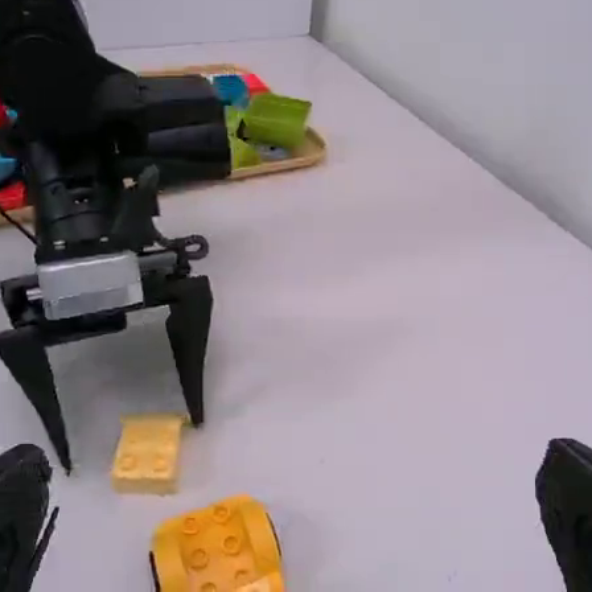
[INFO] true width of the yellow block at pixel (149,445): 3.3 cm
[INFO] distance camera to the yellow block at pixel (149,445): 29.0 cm
